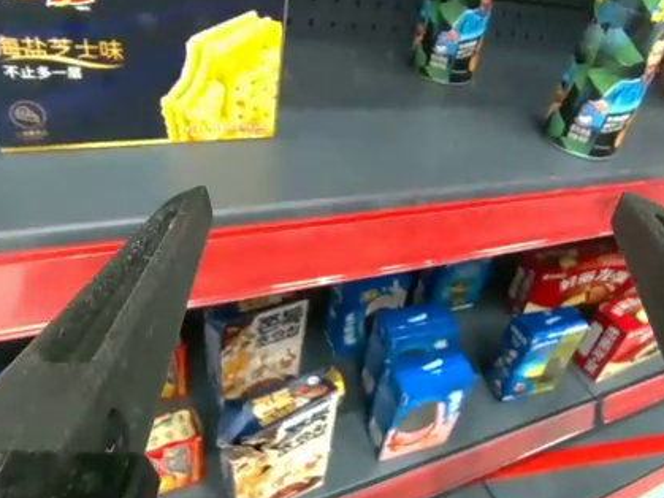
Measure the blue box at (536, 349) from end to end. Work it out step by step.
Actual size: about 13.7 cm
Edge pixels: (511, 398), (557, 309)
Size in pixels = sqrt((557 - 511)^2 + (398 - 309)^2) = 100 px
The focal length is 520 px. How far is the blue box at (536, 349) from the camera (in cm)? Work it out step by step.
Depth = focal length * actual size / size in pixels = 520 * 13.7 / 100 = 71.2 cm
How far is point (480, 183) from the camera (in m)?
0.328
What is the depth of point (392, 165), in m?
0.330
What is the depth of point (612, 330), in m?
0.750
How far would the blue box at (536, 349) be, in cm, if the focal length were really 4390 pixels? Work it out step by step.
Depth = focal length * actual size / size in pixels = 4390 * 13.7 / 100 = 601.4 cm
